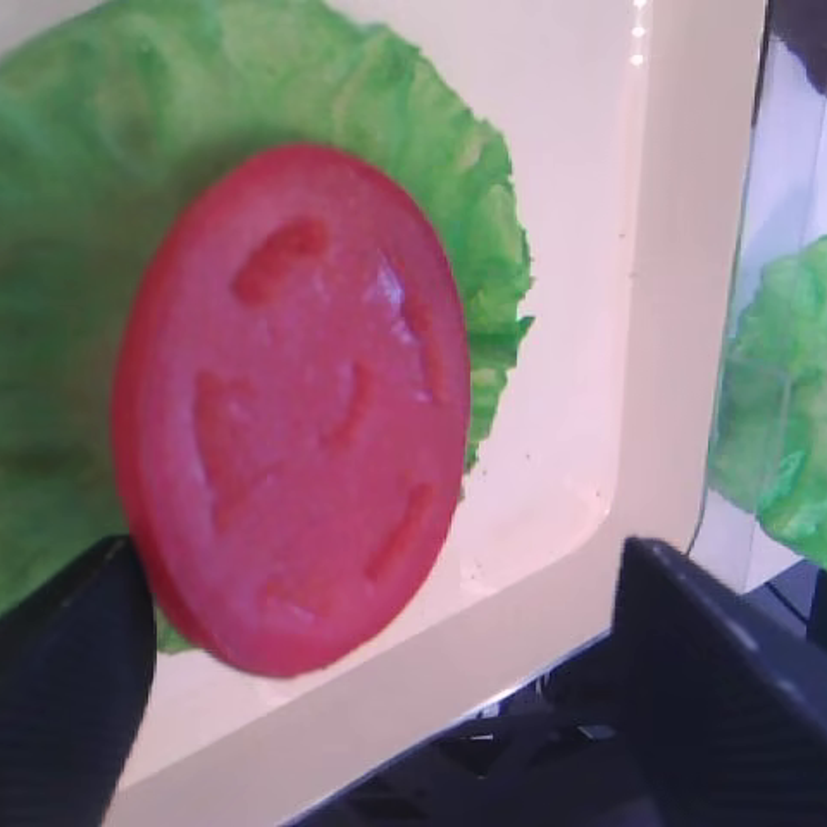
The off-center distance of the tomato slice from the gripper centerline is 13mm to the left.
On the wrist cam picture, the tomato slice is away from where the fingers aim, vertically, by 24mm up.
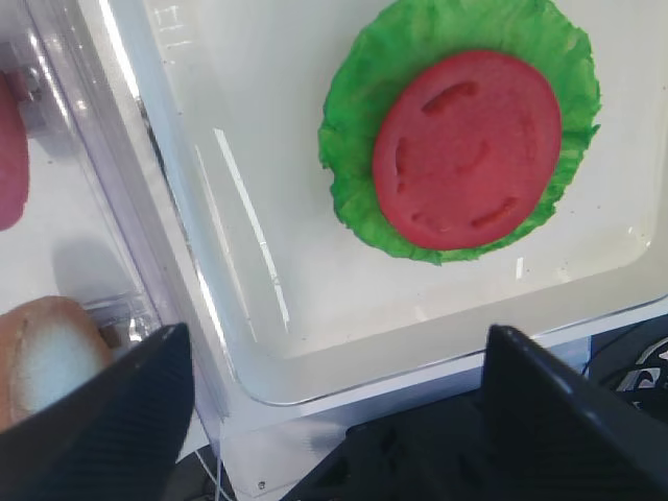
The off-center distance of the tomato slice seen at [470, 140] from the gripper centerline is 54mm to the right.
On the wrist cam picture, the tomato slice seen at [470, 140] is away from where the fingers aim, vertically, by 28mm up.
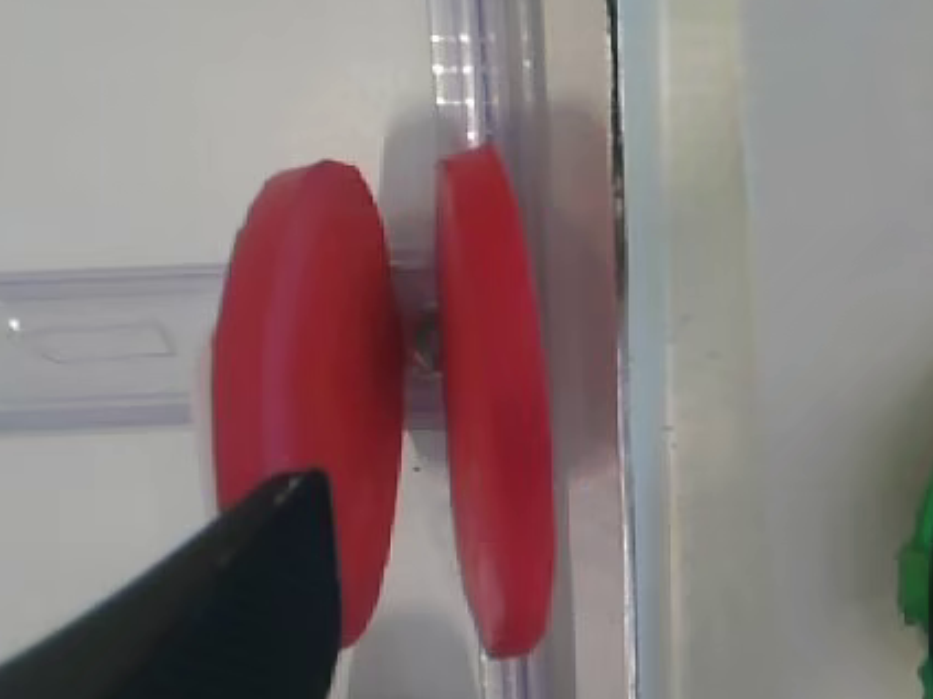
The off-center distance of the tomato slice seen at [495, 362] from the gripper centerline is 19mm to the left.
On the wrist cam picture, the tomato slice seen at [495, 362] is away from where the fingers aim, vertically, by 4mm up.
